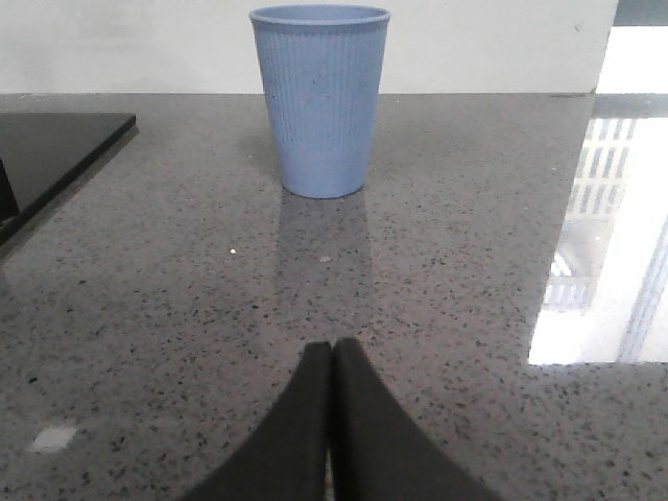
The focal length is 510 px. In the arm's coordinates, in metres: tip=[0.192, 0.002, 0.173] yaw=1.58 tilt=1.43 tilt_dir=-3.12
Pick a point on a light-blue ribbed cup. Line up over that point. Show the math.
Light-blue ribbed cup: pixel (320, 99)
Spot straight below the gripper: below the image
Gap right in the image ≈ -0.007 m
Gap up in the image ≈ 0.201 m
Image right, in the arm's axes = (cos(yaw), sin(yaw)) = (cos(1.58), sin(1.58)) = (-0.009, 1.000)
Image up, in the arm's axes = (-sin(yaw), cos(yaw)) = (-1.000, -0.009)
Move = gap right × image right + gap up × image up = -0.007 × (-0.009, 1.000) + 0.201 × (-1.000, -0.009) = (-0.201, -0.009) m
Target = tip + move = (0.192, 0.002) + (-0.201, -0.009) = (-0.009, -0.007) m
Distance to move = √((-0.201)² + (-0.009)²) = 0.201 m
Lined up before the move (within 0.02 m)? 0.201 ≥ 0.02, so no
